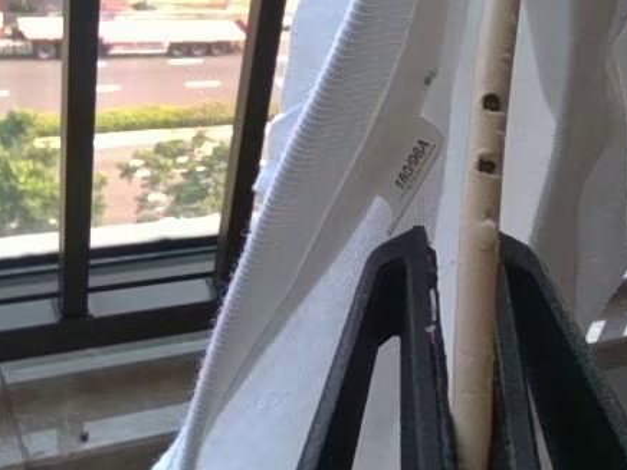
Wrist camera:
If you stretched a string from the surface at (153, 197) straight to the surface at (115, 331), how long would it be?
11.6 cm
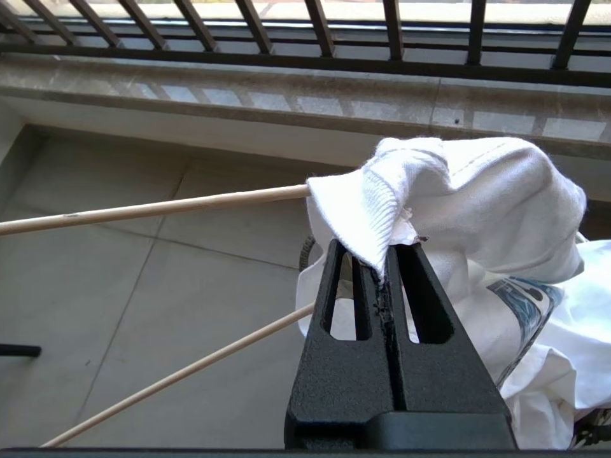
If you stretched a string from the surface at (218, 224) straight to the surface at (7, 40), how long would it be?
70.9 cm
